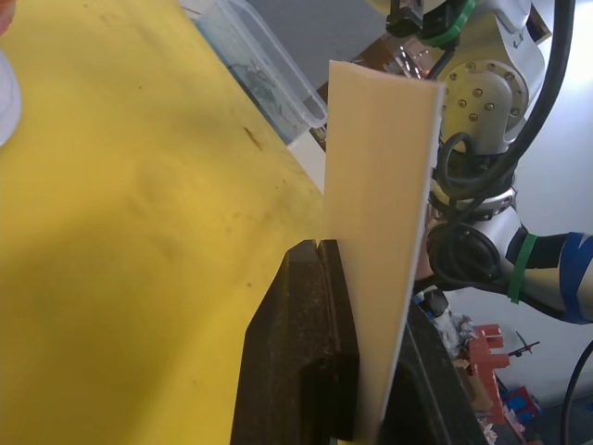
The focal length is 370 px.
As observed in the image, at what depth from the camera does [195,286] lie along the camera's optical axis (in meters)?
0.184

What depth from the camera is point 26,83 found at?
17.3cm

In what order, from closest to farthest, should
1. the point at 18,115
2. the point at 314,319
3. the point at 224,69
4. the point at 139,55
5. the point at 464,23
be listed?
the point at 314,319
the point at 18,115
the point at 464,23
the point at 139,55
the point at 224,69

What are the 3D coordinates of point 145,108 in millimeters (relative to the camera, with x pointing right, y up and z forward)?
(-100, 76, 240)

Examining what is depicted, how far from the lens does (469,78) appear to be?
227 mm

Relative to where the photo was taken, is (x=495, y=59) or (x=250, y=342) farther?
(x=495, y=59)

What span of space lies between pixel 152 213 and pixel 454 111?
0.667 feet

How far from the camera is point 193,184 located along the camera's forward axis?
234 mm

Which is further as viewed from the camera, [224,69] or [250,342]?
[224,69]

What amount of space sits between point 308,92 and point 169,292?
18.04 inches

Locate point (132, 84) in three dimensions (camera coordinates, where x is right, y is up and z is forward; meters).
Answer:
(-0.111, 0.093, 0.244)

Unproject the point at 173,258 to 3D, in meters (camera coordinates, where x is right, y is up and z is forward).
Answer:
(-0.062, -0.017, 0.183)

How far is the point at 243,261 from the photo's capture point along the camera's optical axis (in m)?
0.228

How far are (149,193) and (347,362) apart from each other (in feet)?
0.551

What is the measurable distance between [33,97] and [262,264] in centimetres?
15.3

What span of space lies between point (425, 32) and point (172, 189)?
0.169m

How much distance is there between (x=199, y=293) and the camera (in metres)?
0.182

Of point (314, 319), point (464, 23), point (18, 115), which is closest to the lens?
point (314, 319)

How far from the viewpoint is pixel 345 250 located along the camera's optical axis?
0.070 metres

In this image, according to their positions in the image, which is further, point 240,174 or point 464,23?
point 240,174

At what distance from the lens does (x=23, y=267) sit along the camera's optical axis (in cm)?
12.3

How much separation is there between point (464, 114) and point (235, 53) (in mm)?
308

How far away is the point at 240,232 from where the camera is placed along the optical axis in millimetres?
245
